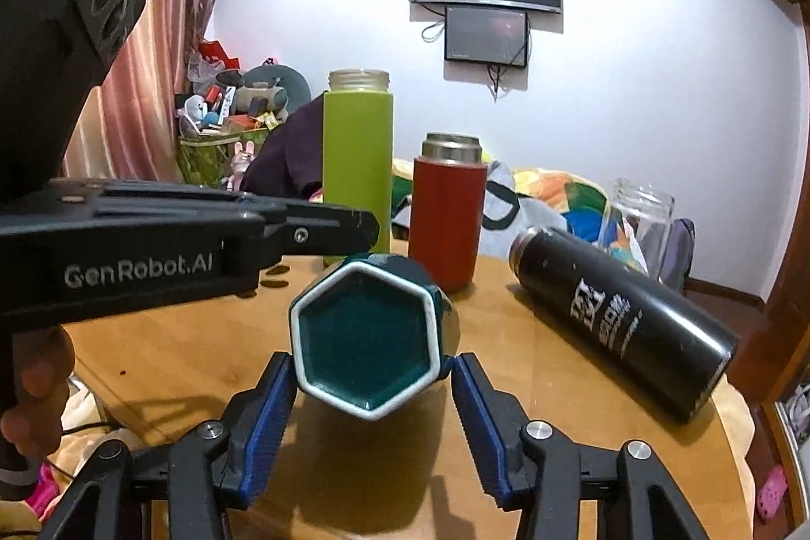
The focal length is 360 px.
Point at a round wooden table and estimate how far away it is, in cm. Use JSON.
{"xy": [523, 352], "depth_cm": 22.2}
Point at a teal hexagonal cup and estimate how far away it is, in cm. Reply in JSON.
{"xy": [370, 346], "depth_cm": 10.1}
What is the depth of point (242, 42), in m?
1.818
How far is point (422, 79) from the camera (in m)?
1.610
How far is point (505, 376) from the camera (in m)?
0.200
